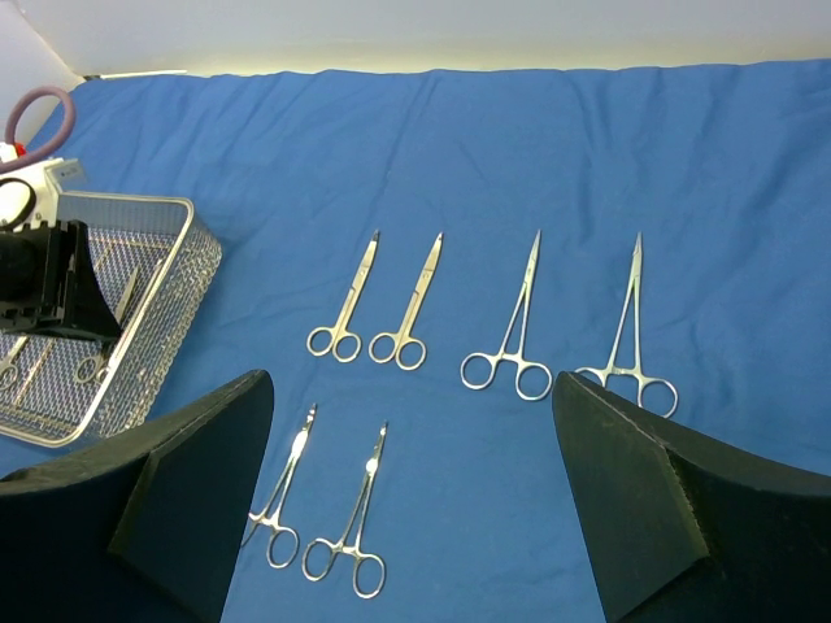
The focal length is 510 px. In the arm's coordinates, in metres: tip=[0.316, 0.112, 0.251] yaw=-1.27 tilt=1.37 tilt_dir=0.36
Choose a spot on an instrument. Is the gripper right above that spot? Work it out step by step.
Instrument: at (503, 356)
Spot straight below the gripper: (503, 496)
Offset right in the image ≈ 0.009 m
Offset up in the image ≈ 0.106 m
Image right, in the arm's axes = (cos(yaw), sin(yaw)) = (cos(-1.27), sin(-1.27)) = (0.296, -0.955)
Image up, in the arm's axes = (-sin(yaw), cos(yaw)) = (0.955, 0.296)
Move = offset right * image right + offset up * image up = 0.009 * (0.296, -0.955) + 0.106 * (0.955, 0.296) = (0.104, 0.023) m
New position = tip + move = (0.316, 0.112) + (0.104, 0.023) = (0.420, 0.135) m
Length of the move = sqrt(0.104^2 + 0.023^2) = 0.107 m
Lined up (within 0.02 m)? 0.107 >= 0.02, so no
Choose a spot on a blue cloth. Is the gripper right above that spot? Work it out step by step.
Blue cloth: at (703, 158)
Spot straight below the gripper: (503, 496)
Offset right in the image ≈ 0.198 m
Offset up in the image ≈ 0.275 m
Image right, in the arm's axes = (cos(yaw), sin(yaw)) = (cos(-1.27), sin(-1.27)) = (0.296, -0.955)
Image up, in the arm's axes = (-sin(yaw), cos(yaw)) = (0.955, 0.296)
Move = offset right * image right + offset up * image up = 0.198 * (0.296, -0.955) + 0.275 * (0.955, 0.296) = (0.321, -0.108) m
New position = tip + move = (0.316, 0.112) + (0.321, -0.108) = (0.637, 0.004) m
Length of the move = sqrt(0.321^2 + (-0.108)^2) = 0.339 m
Lined up (within 0.02 m)? 0.339 >= 0.02, so no
